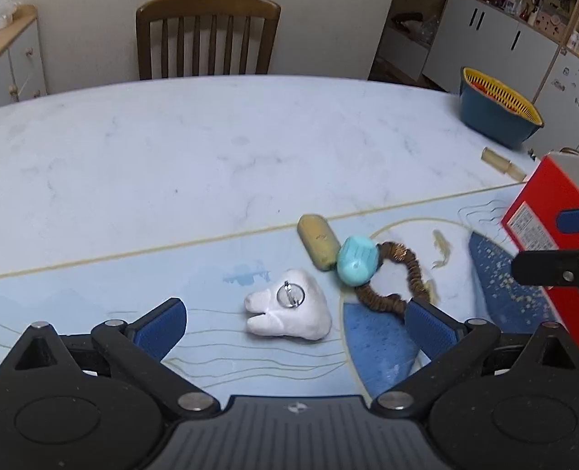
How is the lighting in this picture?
Bright and fairly even
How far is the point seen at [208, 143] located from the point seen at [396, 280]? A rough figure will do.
Roughly 24 cm in a straight line.
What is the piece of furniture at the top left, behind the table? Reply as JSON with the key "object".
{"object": "wooden chair"}
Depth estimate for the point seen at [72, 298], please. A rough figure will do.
The depth is 21 cm.
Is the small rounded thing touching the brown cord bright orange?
No, it's light blue
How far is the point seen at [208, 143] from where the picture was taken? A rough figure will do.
It's about 36 cm away.
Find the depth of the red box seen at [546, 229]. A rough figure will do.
I'd say 30 cm.
